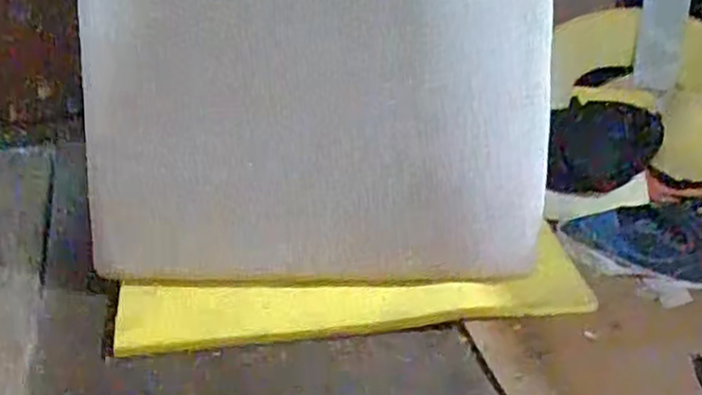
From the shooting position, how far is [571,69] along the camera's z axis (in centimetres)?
148.3

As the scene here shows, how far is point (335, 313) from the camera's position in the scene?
111.0cm

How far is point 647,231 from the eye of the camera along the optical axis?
1228 millimetres

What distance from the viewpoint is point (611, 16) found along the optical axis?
1433 mm

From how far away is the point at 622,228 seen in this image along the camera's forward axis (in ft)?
4.056

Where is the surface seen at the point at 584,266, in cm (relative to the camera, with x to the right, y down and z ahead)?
(37.9, 11.6, 124.0)

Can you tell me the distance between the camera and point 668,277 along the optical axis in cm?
121.2

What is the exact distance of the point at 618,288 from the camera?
1.216 metres

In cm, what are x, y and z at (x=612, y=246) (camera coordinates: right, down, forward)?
(42.1, 8.2, 123.7)

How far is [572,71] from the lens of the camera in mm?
1490

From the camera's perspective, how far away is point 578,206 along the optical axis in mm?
1267

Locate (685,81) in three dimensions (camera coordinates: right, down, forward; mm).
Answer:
(607, -203, 1437)

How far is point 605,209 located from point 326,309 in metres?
0.490

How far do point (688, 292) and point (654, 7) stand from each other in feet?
1.716

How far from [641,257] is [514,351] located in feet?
0.915
